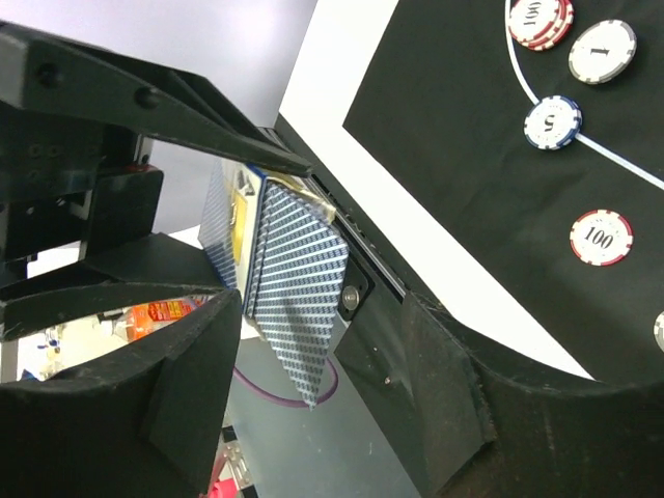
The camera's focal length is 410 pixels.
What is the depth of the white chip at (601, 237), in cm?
29.1
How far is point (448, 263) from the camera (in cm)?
39.9
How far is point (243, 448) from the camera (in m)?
0.76
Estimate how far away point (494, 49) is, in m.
0.36
